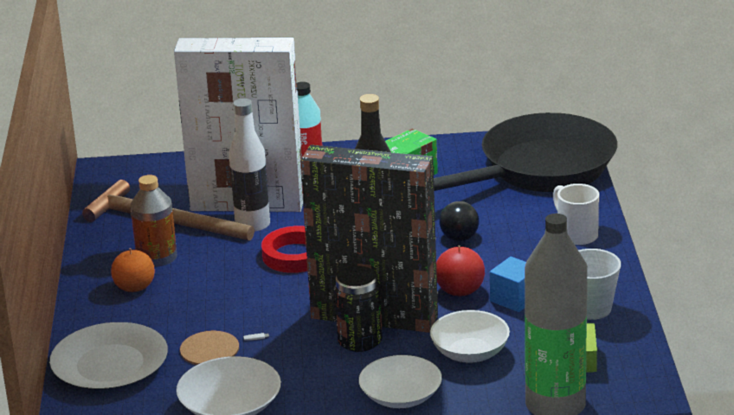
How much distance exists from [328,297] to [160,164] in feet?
2.065

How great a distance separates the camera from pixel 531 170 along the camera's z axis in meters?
3.496

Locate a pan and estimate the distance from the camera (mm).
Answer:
[542,152], 3553 mm

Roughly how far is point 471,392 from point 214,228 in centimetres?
63.8

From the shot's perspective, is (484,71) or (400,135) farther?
(484,71)

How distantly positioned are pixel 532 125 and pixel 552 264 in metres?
0.887

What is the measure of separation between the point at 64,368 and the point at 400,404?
0.529 meters

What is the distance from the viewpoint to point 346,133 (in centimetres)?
567.0

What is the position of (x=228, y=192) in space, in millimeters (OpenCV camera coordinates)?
(-240, -26, 3407)

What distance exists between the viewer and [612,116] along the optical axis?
569.0cm

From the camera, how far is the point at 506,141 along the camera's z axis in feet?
11.718

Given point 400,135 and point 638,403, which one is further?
point 400,135

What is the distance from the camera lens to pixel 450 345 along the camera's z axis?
3026 millimetres

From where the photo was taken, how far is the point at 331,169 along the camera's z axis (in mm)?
2968

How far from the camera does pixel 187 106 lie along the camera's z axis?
333.1 cm

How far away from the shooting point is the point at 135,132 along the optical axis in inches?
225.71

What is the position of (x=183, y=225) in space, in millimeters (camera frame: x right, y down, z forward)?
(-315, 30, 3382)

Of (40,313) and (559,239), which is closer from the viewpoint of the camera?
(559,239)

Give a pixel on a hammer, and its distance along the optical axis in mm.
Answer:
[179,216], 3375 mm
